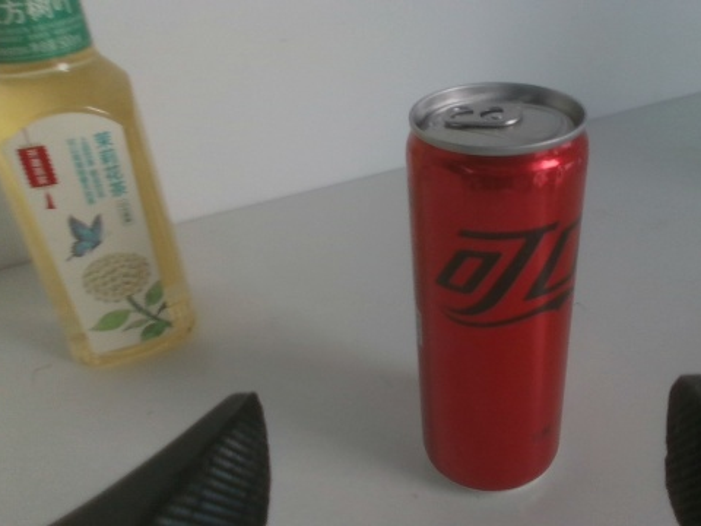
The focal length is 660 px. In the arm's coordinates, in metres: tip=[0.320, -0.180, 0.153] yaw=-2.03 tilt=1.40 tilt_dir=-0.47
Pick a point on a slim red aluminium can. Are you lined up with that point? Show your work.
Slim red aluminium can: at (497, 285)
Going straight down, the gripper lands: below the image
Gap right in the image ≈ 0.011 m
Gap up in the image ≈ 0.078 m
Image right, in the arm's axes = (cos(yaw), sin(yaw)) = (cos(-2.03), sin(-2.03)) = (-0.443, -0.896)
Image up, in the arm's axes = (-sin(yaw), cos(yaw)) = (0.896, -0.443)
Move = gap right × image right + gap up × image up = 0.011 × (-0.443, -0.896) + 0.078 × (0.896, -0.443) = (0.065, -0.044) m
New position = tip + move = (0.320, -0.180) + (0.065, -0.044) = (0.385, -0.224) m
Length of the move = √(0.065² + (-0.044)²) = 0.078 m
Lined up (within 0.02 m)? 0.078 ≥ 0.02, so no
